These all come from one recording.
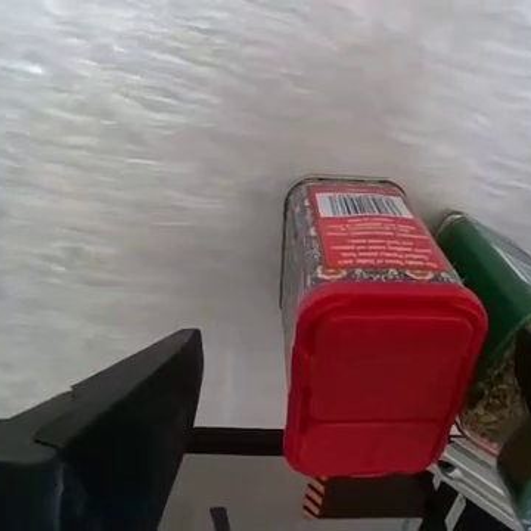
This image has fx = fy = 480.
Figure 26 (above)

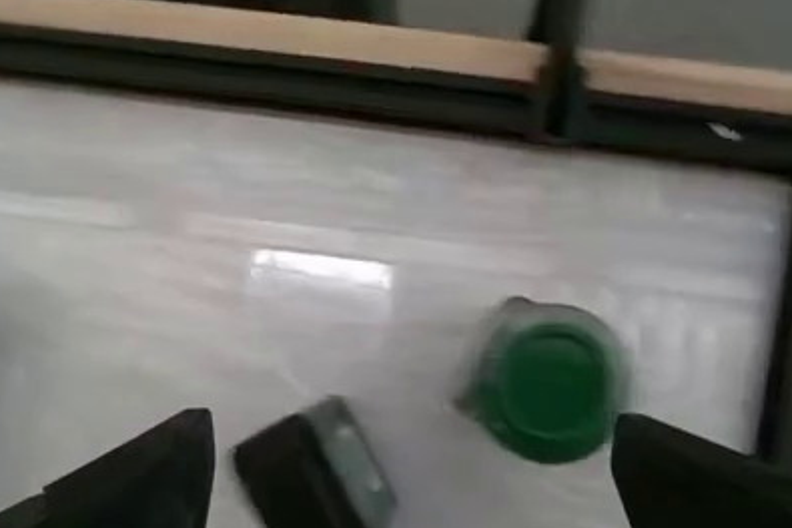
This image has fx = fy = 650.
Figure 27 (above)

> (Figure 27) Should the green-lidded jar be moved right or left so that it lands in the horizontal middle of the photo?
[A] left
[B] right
[A]
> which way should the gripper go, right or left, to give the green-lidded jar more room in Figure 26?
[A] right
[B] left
[B]
